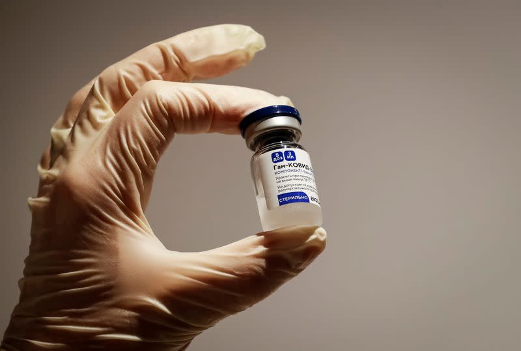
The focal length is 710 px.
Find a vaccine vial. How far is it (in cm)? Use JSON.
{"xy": [281, 168], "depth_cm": 23.1}
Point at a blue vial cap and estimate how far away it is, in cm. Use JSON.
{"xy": [269, 114], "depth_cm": 24.4}
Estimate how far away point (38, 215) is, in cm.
26.1
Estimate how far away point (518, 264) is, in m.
0.356
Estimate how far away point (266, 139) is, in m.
0.248
